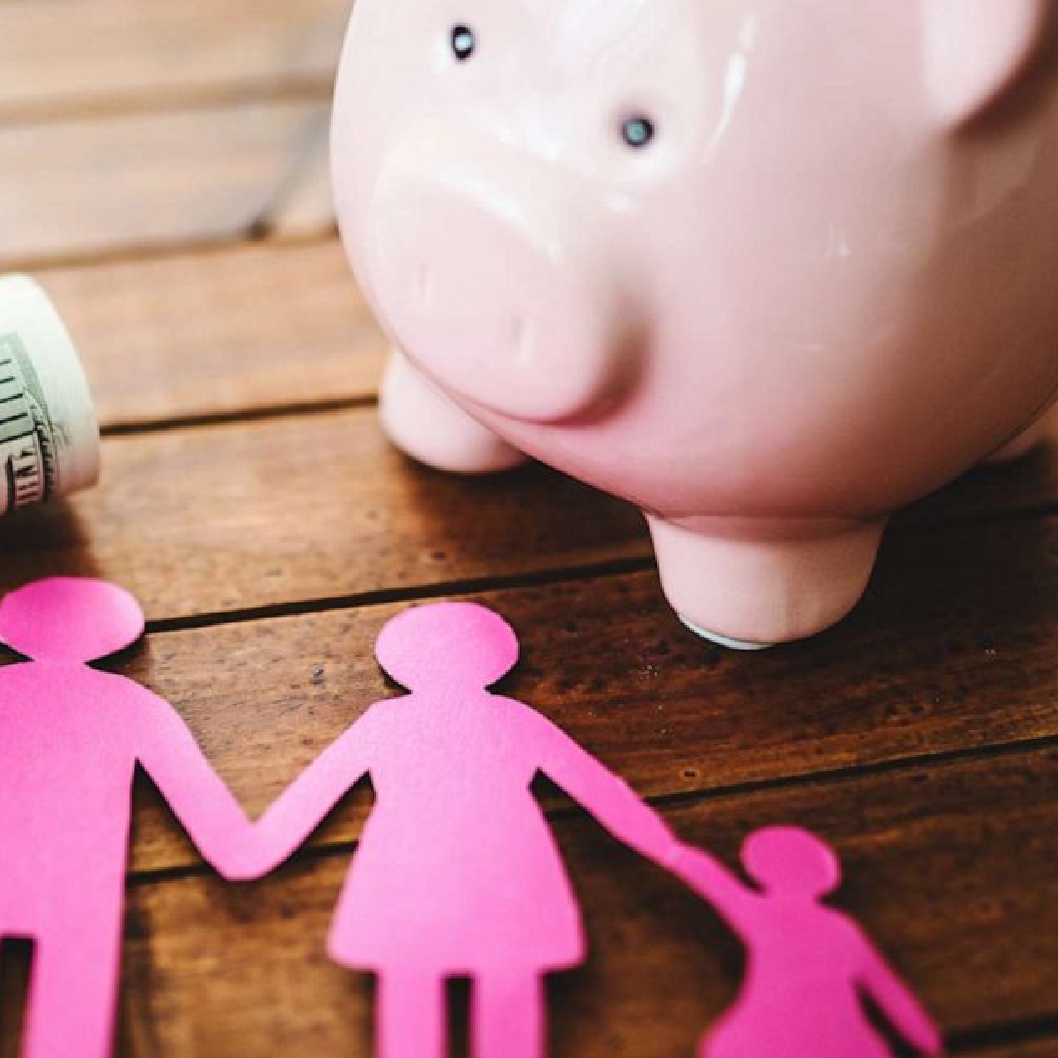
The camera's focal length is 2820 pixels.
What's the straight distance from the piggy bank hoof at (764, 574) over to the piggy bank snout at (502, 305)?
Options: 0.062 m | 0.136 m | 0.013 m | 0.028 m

0.062 m

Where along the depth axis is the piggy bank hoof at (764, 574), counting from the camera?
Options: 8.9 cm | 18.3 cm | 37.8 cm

37.8 cm

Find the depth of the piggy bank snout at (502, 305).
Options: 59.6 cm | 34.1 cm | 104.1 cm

34.1 cm

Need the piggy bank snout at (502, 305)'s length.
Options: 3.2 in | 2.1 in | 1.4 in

1.4 in

